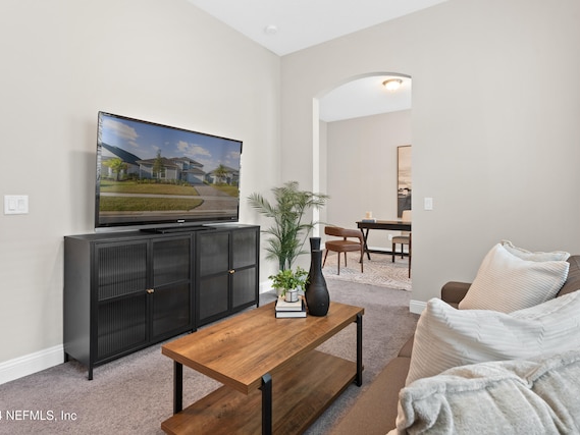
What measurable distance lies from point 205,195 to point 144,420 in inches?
74.9

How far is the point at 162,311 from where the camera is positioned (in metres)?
2.55

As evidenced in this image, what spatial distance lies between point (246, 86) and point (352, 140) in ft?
12.9

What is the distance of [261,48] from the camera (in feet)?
13.3

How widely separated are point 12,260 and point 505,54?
4054 millimetres

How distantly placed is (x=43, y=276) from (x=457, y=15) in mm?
4021

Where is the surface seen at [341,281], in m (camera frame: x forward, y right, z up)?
(4.62, 0.72, -0.89)

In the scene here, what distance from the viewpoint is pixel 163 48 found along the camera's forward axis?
299 cm

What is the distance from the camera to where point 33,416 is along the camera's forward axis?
1.76 meters

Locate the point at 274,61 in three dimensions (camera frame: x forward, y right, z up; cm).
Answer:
(426, -19, 199)

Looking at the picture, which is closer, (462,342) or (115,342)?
(462,342)

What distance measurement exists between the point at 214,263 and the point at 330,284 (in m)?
1.95

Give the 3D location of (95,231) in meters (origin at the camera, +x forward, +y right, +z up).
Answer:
(2.53, -1.47, -0.11)

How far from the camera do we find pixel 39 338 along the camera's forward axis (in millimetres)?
2244

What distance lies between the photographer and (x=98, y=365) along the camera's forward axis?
7.09 ft

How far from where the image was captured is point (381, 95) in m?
5.69

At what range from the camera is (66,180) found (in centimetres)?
238

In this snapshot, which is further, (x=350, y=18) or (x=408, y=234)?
(x=408, y=234)

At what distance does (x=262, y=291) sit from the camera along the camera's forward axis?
13.4 ft

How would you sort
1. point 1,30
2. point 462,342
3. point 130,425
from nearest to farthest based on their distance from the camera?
1. point 462,342
2. point 130,425
3. point 1,30

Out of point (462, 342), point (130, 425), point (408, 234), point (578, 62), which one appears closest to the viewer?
point (462, 342)

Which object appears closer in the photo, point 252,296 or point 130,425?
point 130,425

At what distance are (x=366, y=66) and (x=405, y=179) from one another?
3.40 meters
